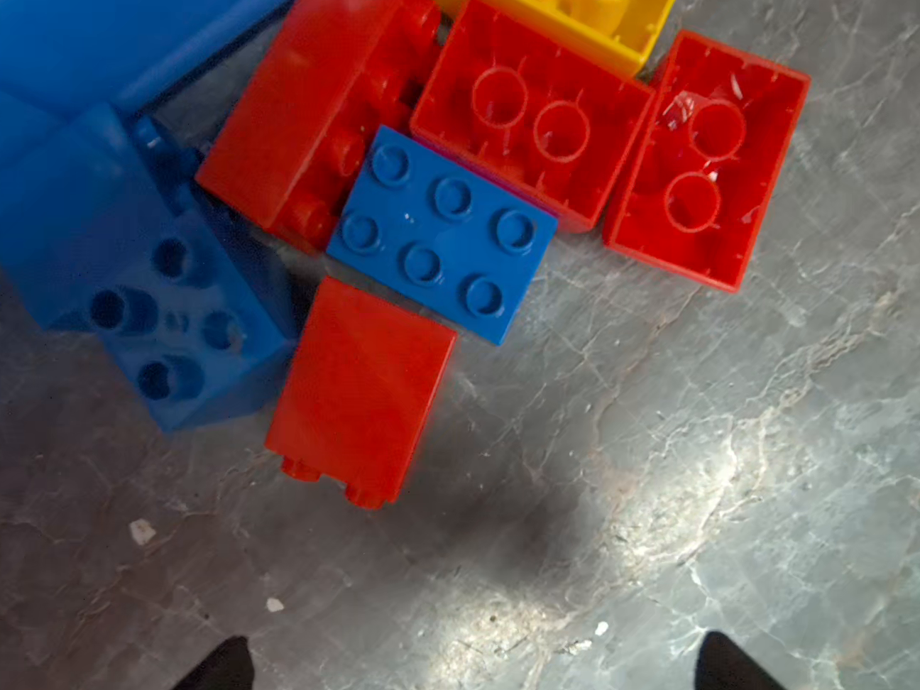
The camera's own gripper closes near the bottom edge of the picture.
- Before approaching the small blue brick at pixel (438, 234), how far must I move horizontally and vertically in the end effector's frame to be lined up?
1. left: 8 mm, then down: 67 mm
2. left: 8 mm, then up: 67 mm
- 2
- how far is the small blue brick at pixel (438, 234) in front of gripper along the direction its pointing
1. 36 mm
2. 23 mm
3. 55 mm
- 3
